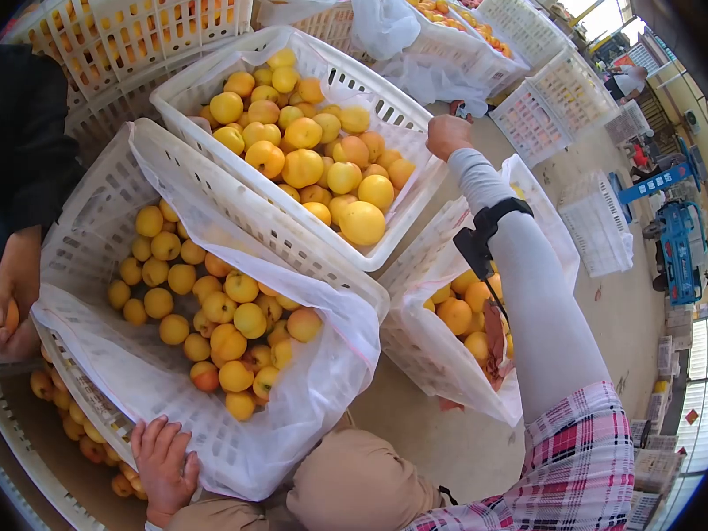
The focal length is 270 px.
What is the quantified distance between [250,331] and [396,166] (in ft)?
1.406

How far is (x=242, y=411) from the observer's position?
429 millimetres

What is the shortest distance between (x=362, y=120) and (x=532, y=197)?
46.6cm

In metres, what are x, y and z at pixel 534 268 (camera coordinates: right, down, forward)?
(0.168, 0.002, 0.211)

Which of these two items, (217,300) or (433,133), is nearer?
(433,133)

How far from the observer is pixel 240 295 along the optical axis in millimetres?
474

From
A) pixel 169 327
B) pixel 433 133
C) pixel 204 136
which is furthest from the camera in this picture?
pixel 169 327

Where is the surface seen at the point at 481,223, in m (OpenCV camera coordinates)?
(0.150, -0.050, 0.291)

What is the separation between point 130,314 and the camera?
0.435 m

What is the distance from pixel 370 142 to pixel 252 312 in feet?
1.352

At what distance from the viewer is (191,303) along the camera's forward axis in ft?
1.831

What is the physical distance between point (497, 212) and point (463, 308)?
247 millimetres

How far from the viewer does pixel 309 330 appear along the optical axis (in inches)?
19.71

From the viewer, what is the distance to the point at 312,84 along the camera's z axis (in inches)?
19.49

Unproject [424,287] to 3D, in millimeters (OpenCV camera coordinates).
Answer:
(99, 30, 369)

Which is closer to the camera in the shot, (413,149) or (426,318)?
(426,318)

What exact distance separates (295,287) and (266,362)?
252mm

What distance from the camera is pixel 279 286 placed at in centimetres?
34.2

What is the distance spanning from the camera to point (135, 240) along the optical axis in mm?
446

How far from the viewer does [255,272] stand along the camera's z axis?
13.55 inches

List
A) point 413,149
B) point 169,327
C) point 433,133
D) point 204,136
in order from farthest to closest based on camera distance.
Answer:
point 413,149 > point 169,327 > point 433,133 > point 204,136

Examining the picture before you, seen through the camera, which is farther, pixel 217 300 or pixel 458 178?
pixel 217 300

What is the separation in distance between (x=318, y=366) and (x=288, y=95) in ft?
1.940
